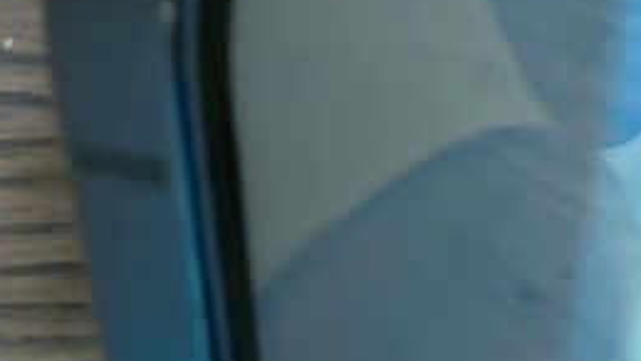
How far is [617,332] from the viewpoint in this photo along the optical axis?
94mm

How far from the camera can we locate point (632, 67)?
0.279ft

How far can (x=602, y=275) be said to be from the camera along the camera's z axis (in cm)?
9.0

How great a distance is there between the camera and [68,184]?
3.80 inches

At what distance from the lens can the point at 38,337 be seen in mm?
109

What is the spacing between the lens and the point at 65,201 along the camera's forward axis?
10.3 cm
